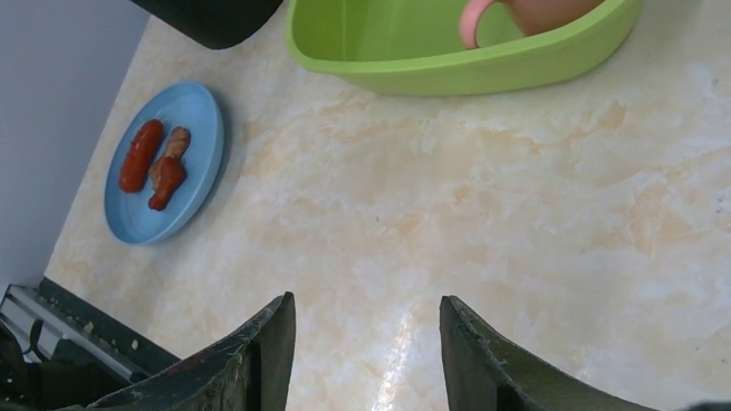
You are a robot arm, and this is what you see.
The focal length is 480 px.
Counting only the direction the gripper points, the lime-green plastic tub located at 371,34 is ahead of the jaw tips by 35 cm.
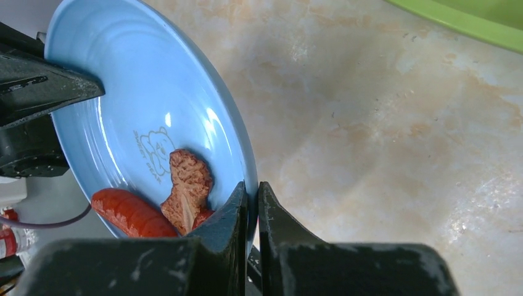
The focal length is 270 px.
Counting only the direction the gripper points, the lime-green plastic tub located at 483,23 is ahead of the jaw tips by 5 cm.
